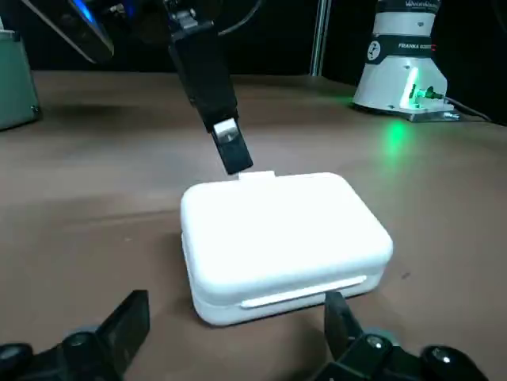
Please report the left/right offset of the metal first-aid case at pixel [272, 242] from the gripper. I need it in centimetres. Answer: 1.7 cm to the right.
